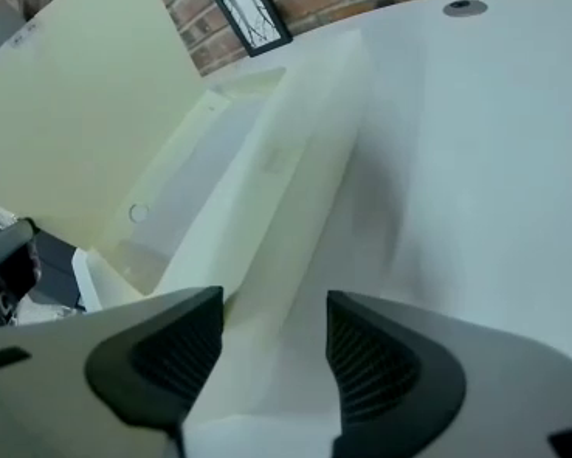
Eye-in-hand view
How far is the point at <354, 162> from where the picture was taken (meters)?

Roughly 0.185 m.

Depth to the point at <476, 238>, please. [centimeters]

Roughly 11.8 cm.

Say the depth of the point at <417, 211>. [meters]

Roughly 0.144 m.

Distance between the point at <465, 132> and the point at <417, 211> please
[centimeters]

Roughly 7.4 cm.

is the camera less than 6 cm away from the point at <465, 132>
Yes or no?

No.

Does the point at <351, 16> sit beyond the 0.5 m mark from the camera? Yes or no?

No.

